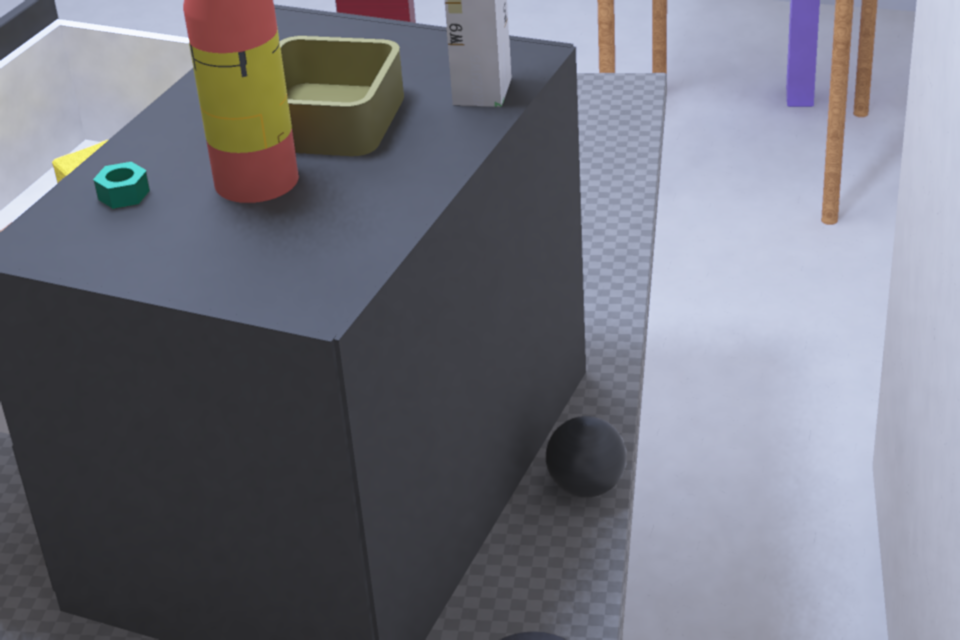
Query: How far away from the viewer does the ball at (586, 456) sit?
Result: About 1.35 metres from the camera.
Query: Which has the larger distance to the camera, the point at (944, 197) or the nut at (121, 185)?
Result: The point at (944, 197) is the farther one.
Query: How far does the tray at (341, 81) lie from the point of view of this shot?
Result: Close to 1.31 metres.
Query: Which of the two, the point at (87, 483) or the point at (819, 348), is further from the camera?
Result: The farther one is the point at (819, 348).
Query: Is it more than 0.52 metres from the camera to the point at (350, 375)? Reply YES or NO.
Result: YES.
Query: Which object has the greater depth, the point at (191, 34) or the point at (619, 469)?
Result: The point at (619, 469) is the farther one.
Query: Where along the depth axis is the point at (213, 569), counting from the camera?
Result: Roughly 1.21 metres.
